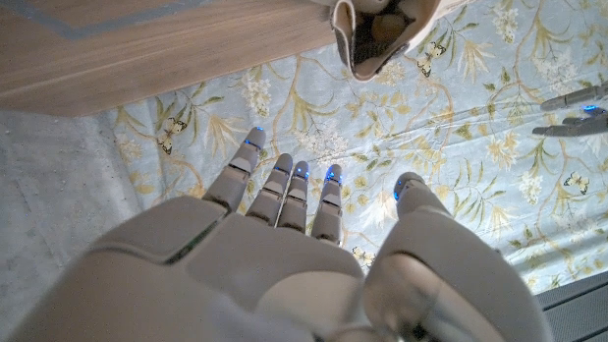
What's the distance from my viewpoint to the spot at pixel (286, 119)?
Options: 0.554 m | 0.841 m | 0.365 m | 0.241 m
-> 0.554 m
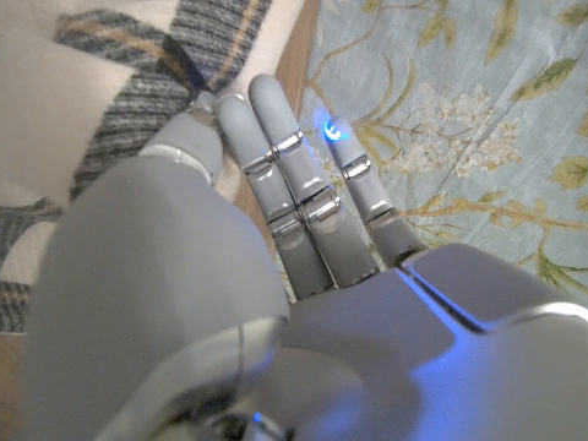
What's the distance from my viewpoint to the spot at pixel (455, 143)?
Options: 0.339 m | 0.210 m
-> 0.339 m
